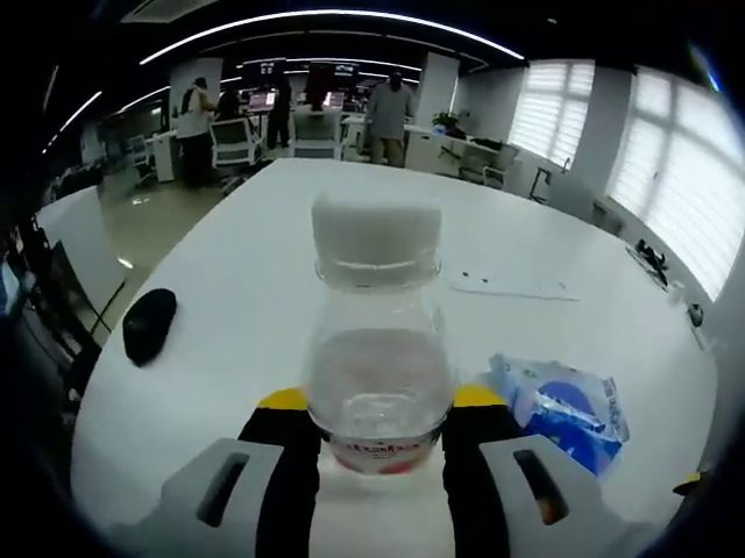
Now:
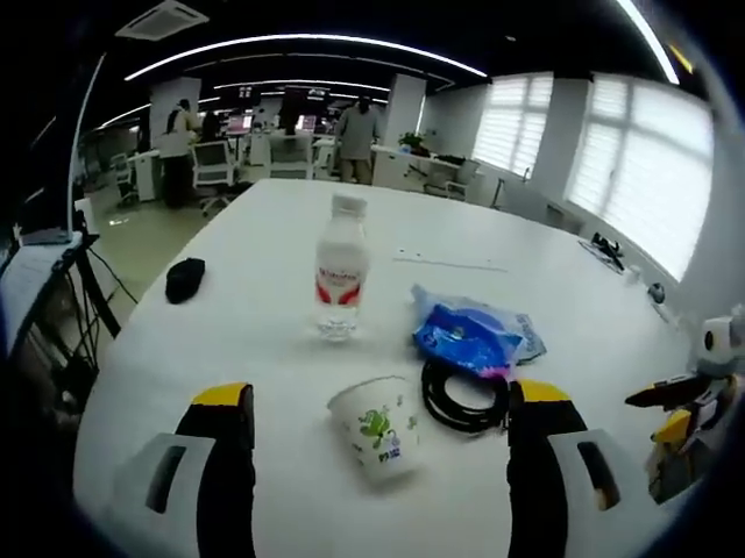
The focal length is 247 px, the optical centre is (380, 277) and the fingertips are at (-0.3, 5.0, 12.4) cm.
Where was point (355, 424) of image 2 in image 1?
out of view
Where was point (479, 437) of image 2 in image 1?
out of view
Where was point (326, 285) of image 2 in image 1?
[354, 458]
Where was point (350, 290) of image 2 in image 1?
[402, 460]
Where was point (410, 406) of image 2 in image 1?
out of view
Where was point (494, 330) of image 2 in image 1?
[591, 435]
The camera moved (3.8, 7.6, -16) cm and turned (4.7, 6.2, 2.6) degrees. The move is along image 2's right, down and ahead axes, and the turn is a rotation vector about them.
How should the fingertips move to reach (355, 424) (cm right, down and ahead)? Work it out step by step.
Same point in image 1: out of view, so can't triangulate
Estimated depth ≈ 16.6 cm
Right of the camera ≈ -2.0 cm
Down from the camera ≈ 11.5 cm
From the fingertips = (right, down, depth) - fingertips = (-2.0, 11.5, 16.6) - (-0.3, 5.0, 12.4) = (-1.7, 6.5, 4.2) cm
Between the fingers? no
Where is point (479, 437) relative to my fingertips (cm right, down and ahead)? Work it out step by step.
Same point in image 1: out of view, so can't triangulate
Estimated depth ≈ 20.9 cm
Right of the camera ≈ 10.6 cm
Down from the camera ≈ 17.4 cm
From the fingertips = (right, down, depth) - fingertips = (10.6, 17.4, 20.9) - (-0.3, 5.0, 12.4) = (10.9, 12.4, 8.5) cm
Between the fingers? no
